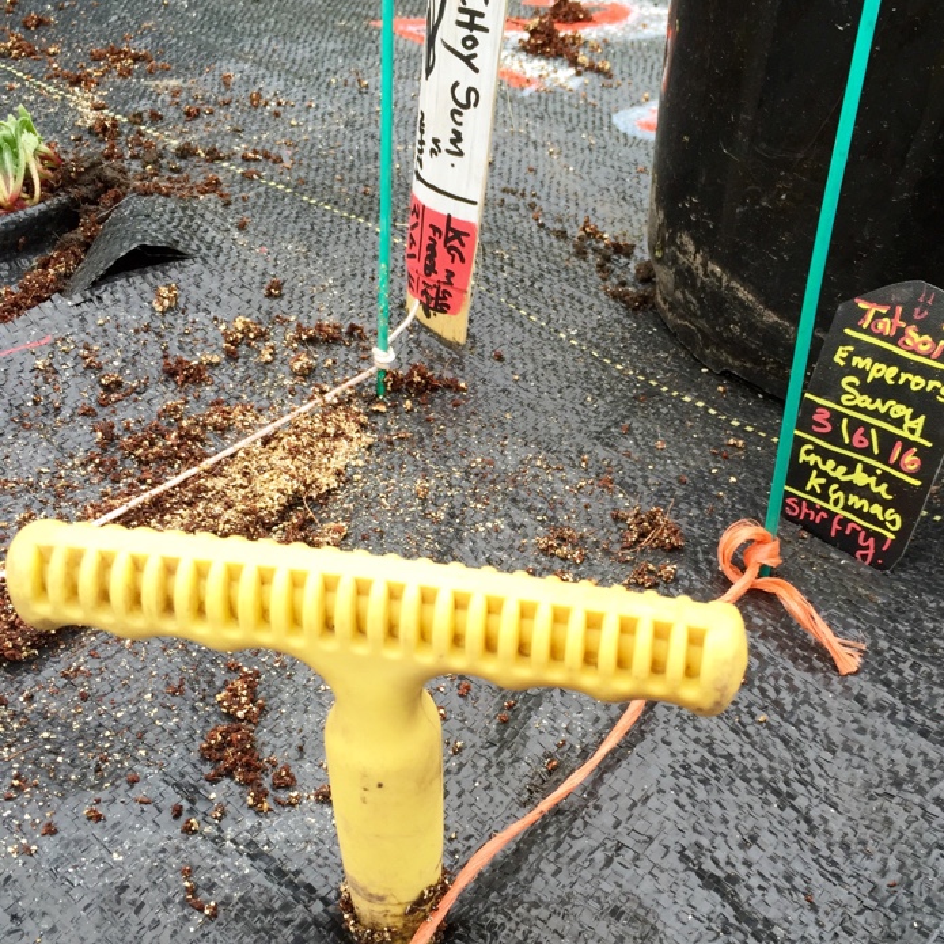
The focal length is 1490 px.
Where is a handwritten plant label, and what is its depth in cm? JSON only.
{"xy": [879, 420], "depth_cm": 48.5}
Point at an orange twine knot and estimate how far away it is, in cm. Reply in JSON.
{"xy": [778, 587], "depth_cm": 49.9}
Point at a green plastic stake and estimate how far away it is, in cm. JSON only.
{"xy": [821, 249], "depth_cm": 45.3}
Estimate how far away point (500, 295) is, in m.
0.635
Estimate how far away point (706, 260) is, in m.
0.574
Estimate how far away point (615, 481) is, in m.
0.545
